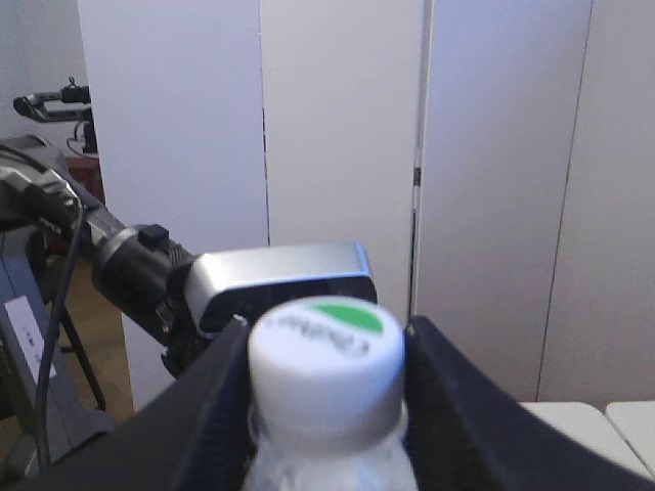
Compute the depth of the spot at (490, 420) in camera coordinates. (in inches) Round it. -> 3
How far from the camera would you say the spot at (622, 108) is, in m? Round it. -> 1.29
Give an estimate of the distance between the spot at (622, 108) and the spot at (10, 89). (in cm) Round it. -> 318
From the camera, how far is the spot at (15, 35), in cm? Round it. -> 302
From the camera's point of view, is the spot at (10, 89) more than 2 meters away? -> yes
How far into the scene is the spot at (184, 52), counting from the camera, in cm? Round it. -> 128
